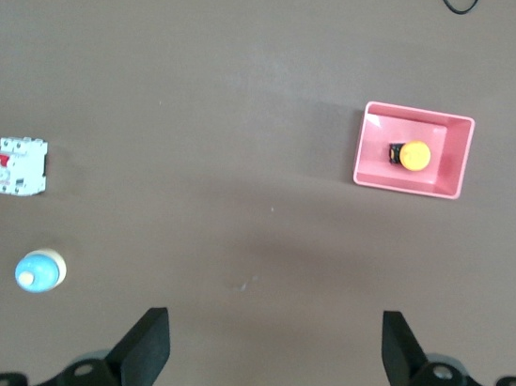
### Figure out the distance from the fingertips to the pink box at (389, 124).
a: 63.4 cm b: 28.5 cm c: 42.5 cm d: 94.4 cm
c

### Align with the yellow cap: left or right?
a: right b: left
a

### How far in front of the end effector tip, along its axis, is the yellow cap?
a: 28.9 cm b: 13.8 cm
a

